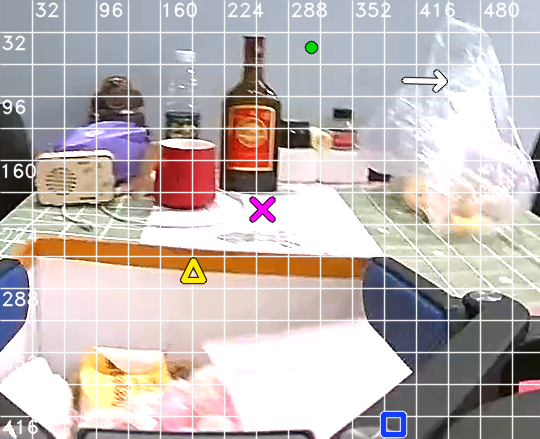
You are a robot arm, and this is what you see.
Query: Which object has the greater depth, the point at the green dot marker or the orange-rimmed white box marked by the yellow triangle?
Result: the point at the green dot marker
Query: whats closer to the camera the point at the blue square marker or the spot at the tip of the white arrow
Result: the point at the blue square marker
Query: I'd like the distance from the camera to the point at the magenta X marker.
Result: about 0.836 metres
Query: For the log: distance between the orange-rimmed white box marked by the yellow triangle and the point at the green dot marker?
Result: about 0.823 metres
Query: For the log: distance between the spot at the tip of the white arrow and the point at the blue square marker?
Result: about 0.969 metres
